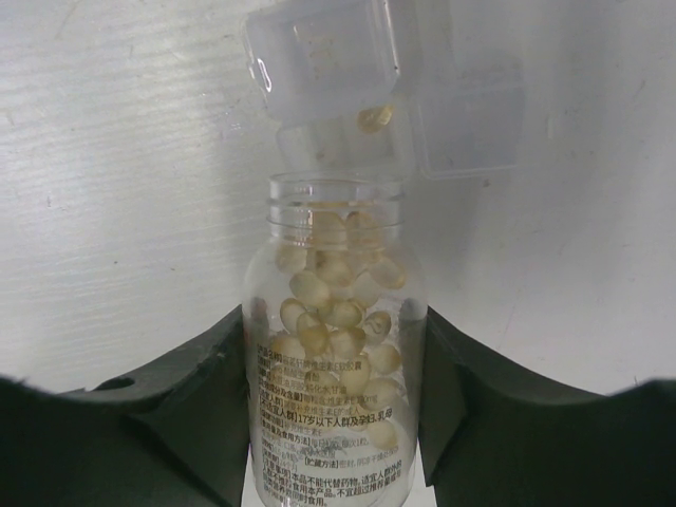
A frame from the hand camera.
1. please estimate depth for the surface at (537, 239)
16.6cm
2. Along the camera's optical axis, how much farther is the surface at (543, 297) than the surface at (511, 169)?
3.0cm
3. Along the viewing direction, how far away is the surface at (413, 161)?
15.0cm
